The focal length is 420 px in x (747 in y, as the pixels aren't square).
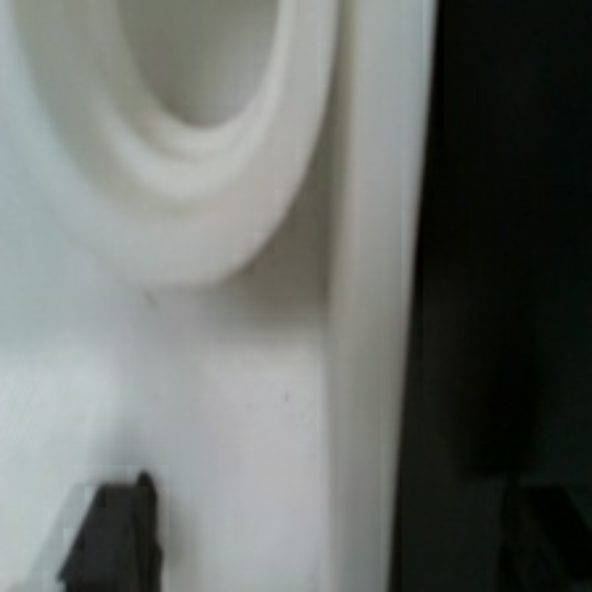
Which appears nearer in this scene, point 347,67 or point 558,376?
point 347,67

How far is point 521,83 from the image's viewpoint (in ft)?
0.24

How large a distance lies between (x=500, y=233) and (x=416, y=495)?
37mm

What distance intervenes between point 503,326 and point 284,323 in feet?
0.14

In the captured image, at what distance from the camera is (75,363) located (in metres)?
0.08

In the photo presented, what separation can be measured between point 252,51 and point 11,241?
0.157 ft

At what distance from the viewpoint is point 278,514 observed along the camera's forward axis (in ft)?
0.30

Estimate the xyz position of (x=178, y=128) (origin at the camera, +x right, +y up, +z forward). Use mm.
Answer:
(-20, 15, 69)

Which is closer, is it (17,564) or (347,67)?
(347,67)

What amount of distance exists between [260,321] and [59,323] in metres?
0.04

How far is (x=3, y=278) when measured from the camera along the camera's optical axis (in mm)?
77

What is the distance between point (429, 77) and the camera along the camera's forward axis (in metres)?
0.07

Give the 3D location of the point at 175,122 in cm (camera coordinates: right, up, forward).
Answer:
(-2.1, 1.6, 7.0)

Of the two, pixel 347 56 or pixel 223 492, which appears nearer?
pixel 347 56

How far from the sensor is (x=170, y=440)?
8.7cm

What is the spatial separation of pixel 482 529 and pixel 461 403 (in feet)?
0.07

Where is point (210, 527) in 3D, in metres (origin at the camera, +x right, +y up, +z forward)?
(-0.020, -0.029, 0.092)

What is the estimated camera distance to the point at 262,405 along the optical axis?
85mm

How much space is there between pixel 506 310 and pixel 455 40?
0.105 feet

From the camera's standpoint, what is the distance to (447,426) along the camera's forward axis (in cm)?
8.9

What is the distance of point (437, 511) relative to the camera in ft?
0.31
